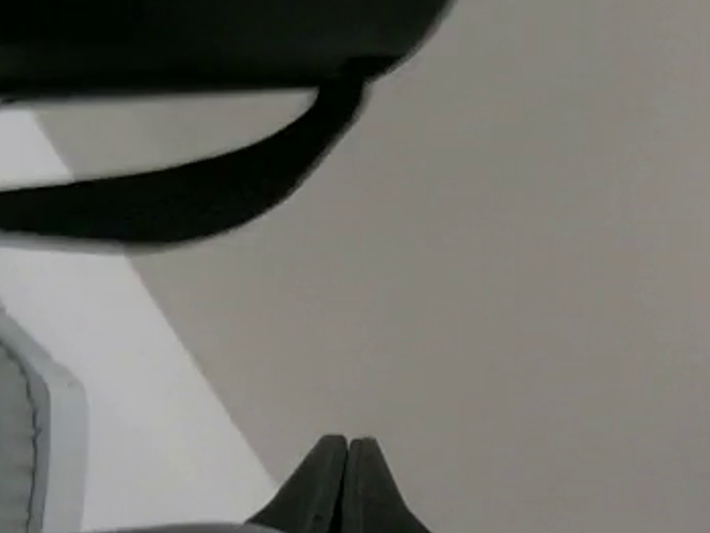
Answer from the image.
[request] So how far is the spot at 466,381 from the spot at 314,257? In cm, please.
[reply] roughly 18.6cm
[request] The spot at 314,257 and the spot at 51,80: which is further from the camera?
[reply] the spot at 314,257
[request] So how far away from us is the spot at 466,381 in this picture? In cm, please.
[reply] roughly 74.5cm
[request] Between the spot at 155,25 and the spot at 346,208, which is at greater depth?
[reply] the spot at 346,208
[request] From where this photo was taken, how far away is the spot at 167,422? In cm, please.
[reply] roughly 71.5cm
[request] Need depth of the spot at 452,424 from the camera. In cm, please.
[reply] roughly 77.4cm
